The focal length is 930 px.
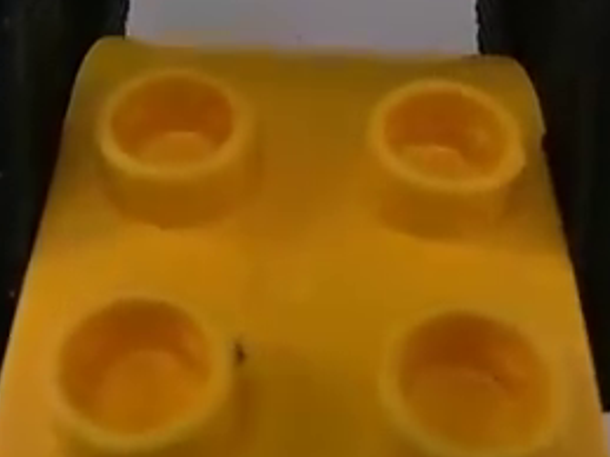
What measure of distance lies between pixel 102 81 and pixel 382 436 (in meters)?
0.040

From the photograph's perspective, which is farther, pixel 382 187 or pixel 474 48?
pixel 474 48

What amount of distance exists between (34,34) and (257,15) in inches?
3.39

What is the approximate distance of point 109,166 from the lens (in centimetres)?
7.2

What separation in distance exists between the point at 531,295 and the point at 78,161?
38 millimetres

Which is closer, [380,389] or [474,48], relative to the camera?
[380,389]

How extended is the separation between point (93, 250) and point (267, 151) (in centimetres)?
1.7

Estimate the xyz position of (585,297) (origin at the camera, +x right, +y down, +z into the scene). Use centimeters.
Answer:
(2.4, 0.6, 8.1)

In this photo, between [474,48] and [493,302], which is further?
[474,48]

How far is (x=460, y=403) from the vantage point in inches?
2.63

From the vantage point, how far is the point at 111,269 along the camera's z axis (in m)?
0.071

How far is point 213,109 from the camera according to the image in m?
0.077

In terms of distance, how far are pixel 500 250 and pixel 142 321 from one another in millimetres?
29

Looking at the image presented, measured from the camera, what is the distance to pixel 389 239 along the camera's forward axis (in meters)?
0.074

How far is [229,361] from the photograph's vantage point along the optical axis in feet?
0.208

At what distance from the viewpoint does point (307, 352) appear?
68mm

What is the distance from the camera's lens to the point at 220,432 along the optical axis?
0.205 ft

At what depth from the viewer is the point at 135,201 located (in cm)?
7.2

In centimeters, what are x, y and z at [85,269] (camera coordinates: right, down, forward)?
(-1.7, 0.3, 7.1)

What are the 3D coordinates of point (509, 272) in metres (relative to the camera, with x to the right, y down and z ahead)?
(0.016, 0.003, 0.074)

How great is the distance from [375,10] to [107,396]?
103mm
